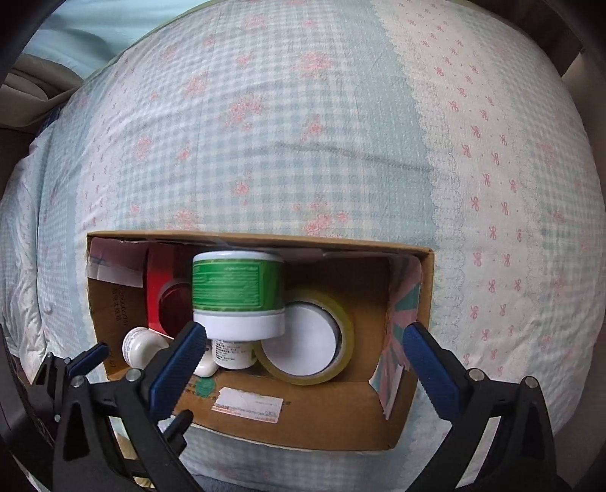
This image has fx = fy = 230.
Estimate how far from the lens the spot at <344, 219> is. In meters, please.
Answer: around 0.226 meters
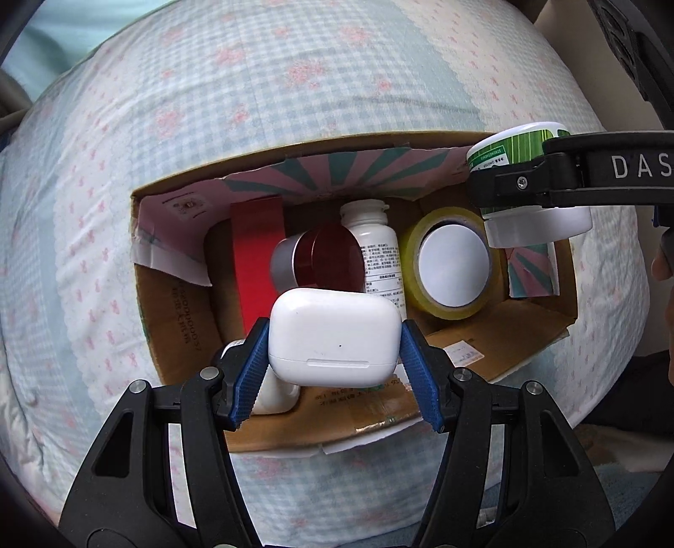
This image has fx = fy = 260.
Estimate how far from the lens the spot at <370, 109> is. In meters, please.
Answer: around 0.245 meters
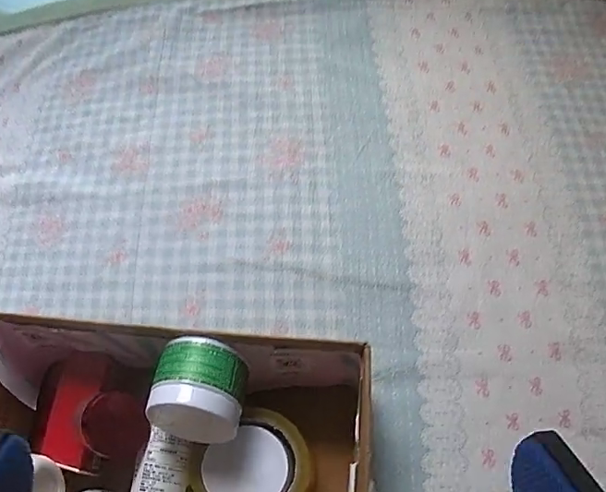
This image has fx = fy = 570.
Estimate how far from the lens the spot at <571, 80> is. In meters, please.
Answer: around 0.610 meters
